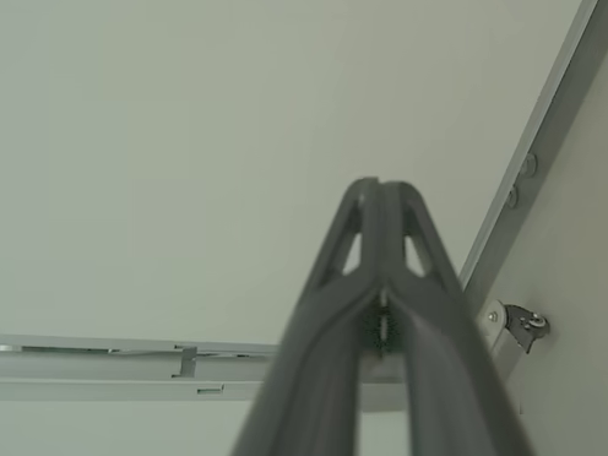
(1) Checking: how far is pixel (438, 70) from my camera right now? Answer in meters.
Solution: 0.739 meters.
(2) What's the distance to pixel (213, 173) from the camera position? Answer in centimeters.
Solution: That's 81.4 centimeters.
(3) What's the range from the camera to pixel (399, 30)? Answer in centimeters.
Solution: Its depth is about 70.2 centimeters.
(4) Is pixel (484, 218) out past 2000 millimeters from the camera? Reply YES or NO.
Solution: NO.
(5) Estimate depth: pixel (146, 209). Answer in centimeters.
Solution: It's roughly 83.6 centimeters from the lens.
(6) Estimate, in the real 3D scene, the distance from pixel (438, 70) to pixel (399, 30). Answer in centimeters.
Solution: Straight line: 7.7 centimeters.
